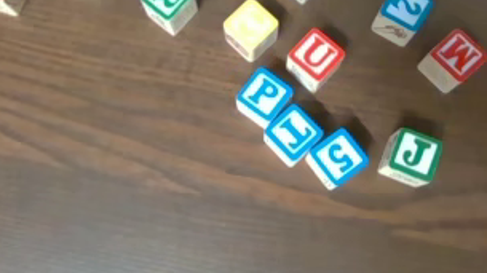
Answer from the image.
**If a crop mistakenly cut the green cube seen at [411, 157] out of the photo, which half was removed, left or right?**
right

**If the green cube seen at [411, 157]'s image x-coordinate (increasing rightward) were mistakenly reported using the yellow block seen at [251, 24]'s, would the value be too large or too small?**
too small

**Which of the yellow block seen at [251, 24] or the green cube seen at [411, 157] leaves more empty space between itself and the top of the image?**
the green cube

